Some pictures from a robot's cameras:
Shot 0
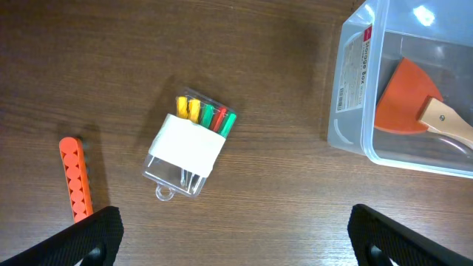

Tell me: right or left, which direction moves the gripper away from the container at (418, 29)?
Left
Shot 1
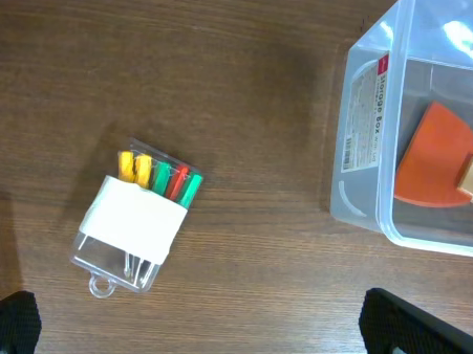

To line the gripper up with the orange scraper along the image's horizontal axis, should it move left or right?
Right
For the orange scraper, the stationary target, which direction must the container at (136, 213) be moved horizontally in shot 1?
Right
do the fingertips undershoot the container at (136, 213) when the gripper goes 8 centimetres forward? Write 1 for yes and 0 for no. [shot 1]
1
